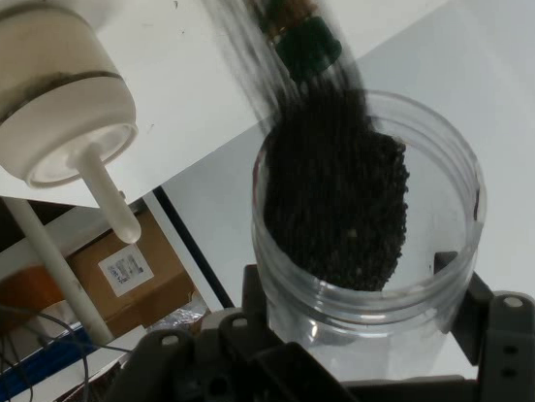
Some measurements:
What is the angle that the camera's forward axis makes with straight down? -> 85 degrees.
